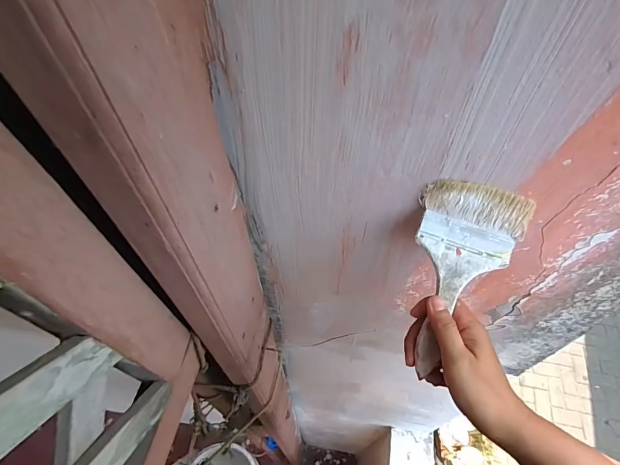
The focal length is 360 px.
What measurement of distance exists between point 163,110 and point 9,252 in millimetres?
111

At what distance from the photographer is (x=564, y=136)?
0.884 feet

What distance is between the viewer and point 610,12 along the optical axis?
0.651ft

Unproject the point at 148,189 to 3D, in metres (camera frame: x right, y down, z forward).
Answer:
(-0.098, -0.027, 0.237)

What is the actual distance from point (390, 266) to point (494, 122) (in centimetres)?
24.3

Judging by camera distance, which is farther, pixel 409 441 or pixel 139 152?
pixel 409 441

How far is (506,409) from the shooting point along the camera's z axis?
292mm

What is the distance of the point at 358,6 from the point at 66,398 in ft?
1.084

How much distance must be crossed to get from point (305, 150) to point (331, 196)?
2.58 inches

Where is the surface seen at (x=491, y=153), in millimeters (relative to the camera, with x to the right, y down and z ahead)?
(158, -69, 297)

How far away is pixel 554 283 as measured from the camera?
419mm

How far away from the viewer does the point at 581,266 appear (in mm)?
385

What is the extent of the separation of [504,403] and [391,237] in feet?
0.664

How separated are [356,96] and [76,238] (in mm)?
220

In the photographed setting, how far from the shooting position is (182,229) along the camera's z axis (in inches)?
11.06

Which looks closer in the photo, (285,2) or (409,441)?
(285,2)

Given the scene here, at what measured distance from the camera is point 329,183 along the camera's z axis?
14.69 inches

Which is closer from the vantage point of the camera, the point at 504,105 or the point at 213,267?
the point at 504,105

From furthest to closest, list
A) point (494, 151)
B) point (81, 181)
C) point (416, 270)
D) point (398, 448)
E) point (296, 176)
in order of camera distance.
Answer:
point (398, 448)
point (416, 270)
point (296, 176)
point (494, 151)
point (81, 181)

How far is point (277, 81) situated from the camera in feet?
0.962

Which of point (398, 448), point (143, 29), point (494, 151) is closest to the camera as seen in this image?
point (143, 29)

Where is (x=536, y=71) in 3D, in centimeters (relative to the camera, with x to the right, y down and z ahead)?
(15.9, -11.2, 23.6)

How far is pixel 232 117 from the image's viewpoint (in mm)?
332
